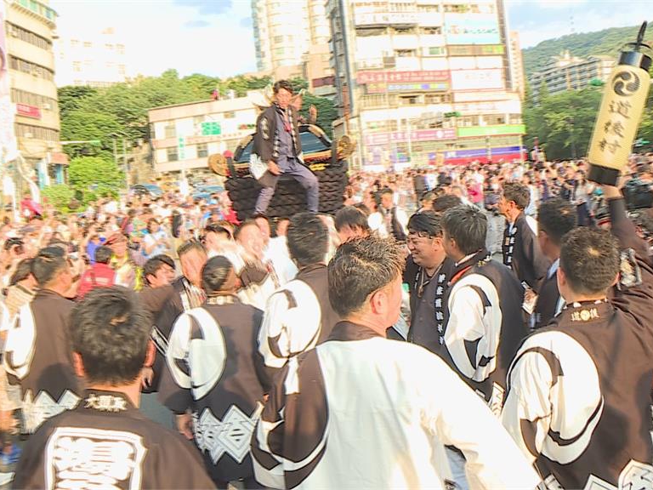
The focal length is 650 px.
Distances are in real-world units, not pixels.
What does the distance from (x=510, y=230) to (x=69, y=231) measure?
9637 mm

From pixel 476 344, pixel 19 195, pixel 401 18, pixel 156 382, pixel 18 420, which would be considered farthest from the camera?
pixel 401 18

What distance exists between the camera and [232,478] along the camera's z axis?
3447 mm

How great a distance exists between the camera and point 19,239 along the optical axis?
8.52 m

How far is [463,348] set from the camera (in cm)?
344

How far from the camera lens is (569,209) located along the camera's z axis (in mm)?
4138

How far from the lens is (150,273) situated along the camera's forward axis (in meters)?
5.26

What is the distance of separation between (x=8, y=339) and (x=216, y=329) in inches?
63.8

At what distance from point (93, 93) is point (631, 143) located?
7541cm

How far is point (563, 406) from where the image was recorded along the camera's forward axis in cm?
243

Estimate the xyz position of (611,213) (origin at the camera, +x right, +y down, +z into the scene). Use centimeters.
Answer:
(123, -13, 290)

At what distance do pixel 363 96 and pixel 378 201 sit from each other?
5767 centimetres

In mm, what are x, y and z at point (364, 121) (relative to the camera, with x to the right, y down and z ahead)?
(3717, -12262, 65206)

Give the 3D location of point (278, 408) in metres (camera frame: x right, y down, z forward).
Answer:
(-0.16, 0.54, 2.15)

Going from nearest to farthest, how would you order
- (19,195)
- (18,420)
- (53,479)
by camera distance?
(53,479), (18,420), (19,195)

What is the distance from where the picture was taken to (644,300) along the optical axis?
268 cm

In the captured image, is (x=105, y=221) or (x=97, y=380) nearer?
(x=97, y=380)

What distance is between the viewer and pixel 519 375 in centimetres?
247

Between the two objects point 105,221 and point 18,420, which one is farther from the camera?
point 105,221

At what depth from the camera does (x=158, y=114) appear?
72887 mm

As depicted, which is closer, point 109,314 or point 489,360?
point 109,314

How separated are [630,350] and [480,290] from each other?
3.37 ft

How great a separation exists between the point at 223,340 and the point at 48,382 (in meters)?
1.42
